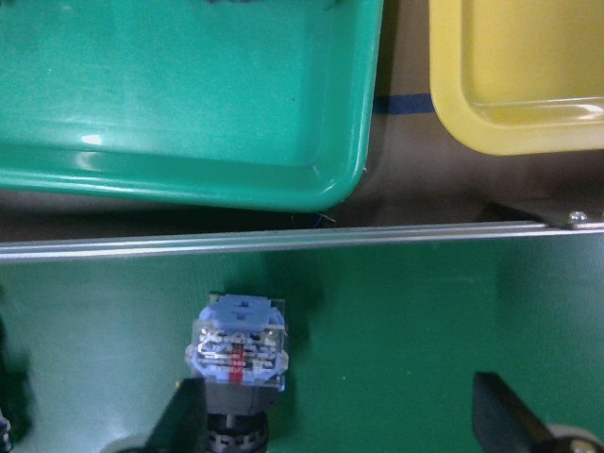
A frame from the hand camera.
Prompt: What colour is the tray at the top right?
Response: The tray at the top right is yellow.

Prompt: What's the distance from my viewpoint to the spot at column 237, row 350? [cm] A rough figure will do. Digits only.
Response: 16

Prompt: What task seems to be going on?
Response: Handling a small component near trays

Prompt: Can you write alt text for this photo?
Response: A small blue and clear component stands on a green surface, with coloured plastic trays beyond a metal rail.

